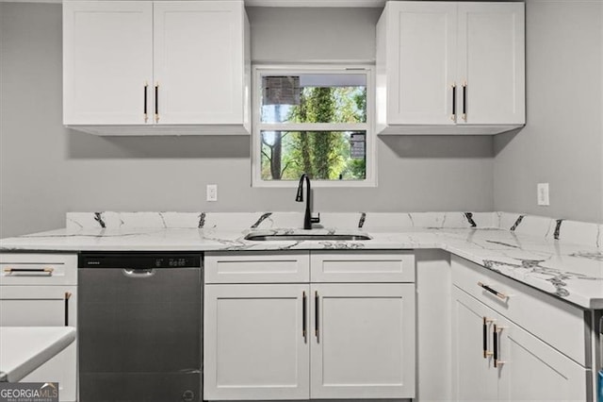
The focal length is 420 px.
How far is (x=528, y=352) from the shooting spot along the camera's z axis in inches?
50.1

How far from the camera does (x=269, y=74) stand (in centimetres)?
282

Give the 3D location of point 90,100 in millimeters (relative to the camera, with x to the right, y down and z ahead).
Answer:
(-1174, -559, 2363)

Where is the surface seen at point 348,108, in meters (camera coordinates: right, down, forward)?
(0.32, -0.63, 2.88)

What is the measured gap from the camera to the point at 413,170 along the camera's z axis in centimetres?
278

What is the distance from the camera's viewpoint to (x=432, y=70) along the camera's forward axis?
2.41 metres

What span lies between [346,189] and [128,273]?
143cm

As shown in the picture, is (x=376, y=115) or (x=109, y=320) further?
(x=376, y=115)

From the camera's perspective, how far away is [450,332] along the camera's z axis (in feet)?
6.67

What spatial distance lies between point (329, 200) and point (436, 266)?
2.99 ft

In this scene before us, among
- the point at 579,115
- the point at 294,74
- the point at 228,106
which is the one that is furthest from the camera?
the point at 294,74

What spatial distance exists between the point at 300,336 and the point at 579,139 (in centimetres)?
160

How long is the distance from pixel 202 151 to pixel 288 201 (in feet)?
2.13

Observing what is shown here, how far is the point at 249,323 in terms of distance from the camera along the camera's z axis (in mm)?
2023

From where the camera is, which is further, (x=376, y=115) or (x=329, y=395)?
(x=376, y=115)

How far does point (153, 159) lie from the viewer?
274cm

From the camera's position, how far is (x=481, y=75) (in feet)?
7.91

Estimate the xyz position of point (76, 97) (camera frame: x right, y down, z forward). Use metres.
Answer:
(-1.25, -0.57, 2.36)

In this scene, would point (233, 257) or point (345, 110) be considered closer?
point (233, 257)

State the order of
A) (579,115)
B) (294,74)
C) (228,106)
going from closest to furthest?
1. (579,115)
2. (228,106)
3. (294,74)

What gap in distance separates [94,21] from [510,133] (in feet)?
8.20

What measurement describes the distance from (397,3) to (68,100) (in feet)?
6.32

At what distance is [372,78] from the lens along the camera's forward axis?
2834 millimetres
